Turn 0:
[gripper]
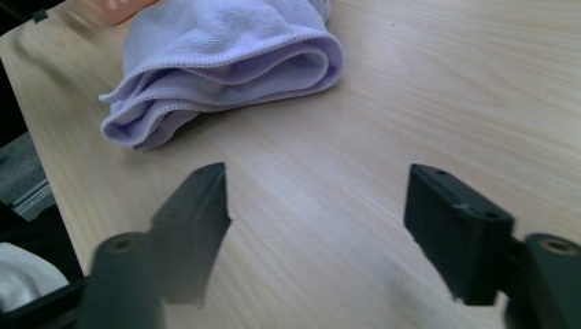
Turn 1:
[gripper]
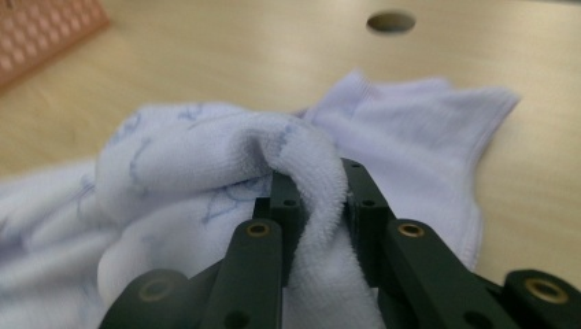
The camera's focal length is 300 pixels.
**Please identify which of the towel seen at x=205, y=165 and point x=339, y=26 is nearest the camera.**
The towel seen at x=205, y=165

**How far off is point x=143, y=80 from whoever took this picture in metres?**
About 0.31 meters

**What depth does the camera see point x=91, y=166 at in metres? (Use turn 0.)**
About 0.22 meters

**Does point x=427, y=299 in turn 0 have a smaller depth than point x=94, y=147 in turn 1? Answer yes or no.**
Yes

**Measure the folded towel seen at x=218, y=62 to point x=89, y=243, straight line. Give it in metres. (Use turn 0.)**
About 0.14 meters

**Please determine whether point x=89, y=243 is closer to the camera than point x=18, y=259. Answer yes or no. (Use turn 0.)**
Yes

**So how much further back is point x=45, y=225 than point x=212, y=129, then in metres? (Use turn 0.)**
About 0.09 meters

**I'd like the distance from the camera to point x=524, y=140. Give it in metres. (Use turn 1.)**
About 0.20 meters

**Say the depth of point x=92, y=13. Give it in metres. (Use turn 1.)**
About 0.38 meters

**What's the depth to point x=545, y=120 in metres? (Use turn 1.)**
About 0.20 meters

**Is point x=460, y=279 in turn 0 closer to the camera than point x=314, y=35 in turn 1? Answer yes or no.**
Yes

